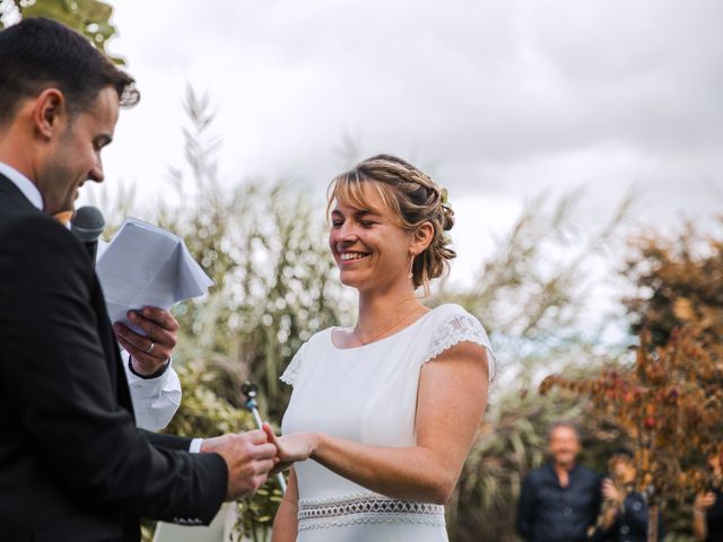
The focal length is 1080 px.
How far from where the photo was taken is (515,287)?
9.99 metres

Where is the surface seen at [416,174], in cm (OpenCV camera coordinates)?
(18, -31, 346)

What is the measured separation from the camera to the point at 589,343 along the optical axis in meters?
10.7

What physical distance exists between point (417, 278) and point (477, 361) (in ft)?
1.81

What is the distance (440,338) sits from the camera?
3129 mm

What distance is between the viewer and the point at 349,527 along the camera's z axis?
312 centimetres

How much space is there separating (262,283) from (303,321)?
0.55 metres

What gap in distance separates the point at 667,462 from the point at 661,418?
0.36 m

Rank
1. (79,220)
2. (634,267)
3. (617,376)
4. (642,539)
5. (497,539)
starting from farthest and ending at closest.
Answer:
(634,267)
(497,539)
(642,539)
(617,376)
(79,220)

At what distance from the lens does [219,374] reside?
8383 mm

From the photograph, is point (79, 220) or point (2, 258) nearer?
point (2, 258)

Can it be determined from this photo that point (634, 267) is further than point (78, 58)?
Yes

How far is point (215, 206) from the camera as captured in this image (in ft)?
29.9

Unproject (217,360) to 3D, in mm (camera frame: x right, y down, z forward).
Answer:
(-1104, 689, 8289)

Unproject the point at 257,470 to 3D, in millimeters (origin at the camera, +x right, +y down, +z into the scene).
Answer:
(-220, 419, 2273)

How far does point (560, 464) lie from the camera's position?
29.9ft

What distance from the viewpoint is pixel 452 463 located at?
290cm

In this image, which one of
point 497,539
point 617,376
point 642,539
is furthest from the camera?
point 497,539

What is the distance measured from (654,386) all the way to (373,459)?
4.37 metres

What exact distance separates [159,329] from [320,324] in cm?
579

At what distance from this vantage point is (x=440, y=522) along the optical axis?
316 cm

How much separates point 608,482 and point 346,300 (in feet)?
8.46

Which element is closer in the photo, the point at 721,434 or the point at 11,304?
the point at 11,304
